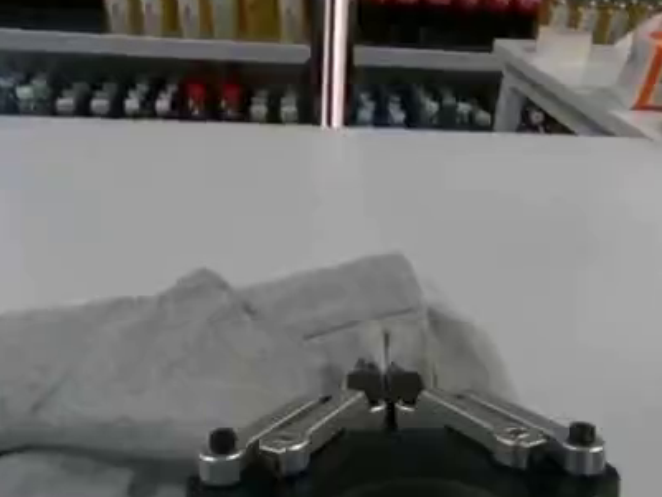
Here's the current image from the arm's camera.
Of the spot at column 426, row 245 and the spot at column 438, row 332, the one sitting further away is the spot at column 426, row 245.
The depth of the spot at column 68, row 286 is 32cm.
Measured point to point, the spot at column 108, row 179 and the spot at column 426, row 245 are 25cm apart.
